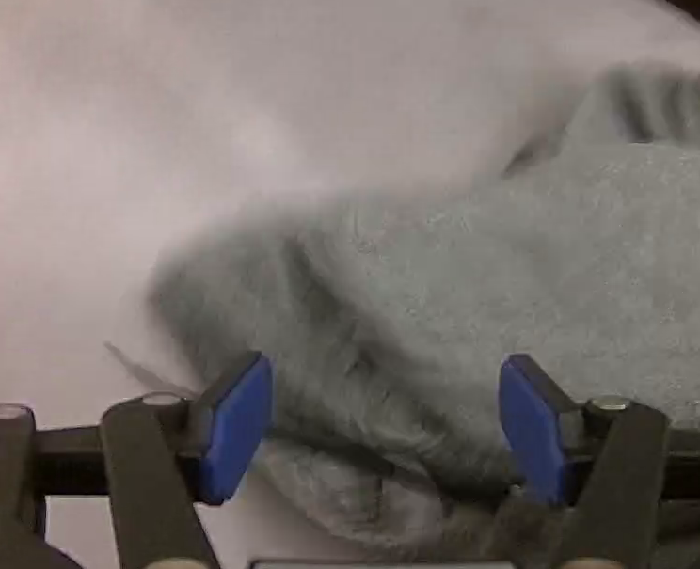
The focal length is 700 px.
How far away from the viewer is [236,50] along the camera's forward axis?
12.41 inches

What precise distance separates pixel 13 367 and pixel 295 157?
0.14 metres

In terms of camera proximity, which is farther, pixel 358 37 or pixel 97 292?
pixel 358 37

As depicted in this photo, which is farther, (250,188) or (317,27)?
(317,27)

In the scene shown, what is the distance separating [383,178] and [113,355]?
0.14 meters

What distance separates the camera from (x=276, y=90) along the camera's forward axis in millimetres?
311

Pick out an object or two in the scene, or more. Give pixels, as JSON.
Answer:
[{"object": "grey fleece garment", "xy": [618, 256]}]

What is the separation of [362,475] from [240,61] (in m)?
0.20

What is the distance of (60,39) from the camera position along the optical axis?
28.7cm

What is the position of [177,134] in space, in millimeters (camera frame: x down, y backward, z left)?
(-61, -281, 72)

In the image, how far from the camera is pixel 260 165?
0.936ft

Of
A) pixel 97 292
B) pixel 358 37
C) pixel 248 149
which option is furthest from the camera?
pixel 358 37

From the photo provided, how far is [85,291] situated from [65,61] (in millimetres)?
114

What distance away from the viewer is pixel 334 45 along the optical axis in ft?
1.11

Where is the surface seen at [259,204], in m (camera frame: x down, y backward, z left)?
(-0.031, -0.276, 0.036)

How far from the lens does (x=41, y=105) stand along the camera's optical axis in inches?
10.48

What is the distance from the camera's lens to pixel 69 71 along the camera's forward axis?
280mm

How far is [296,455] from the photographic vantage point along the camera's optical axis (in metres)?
0.22
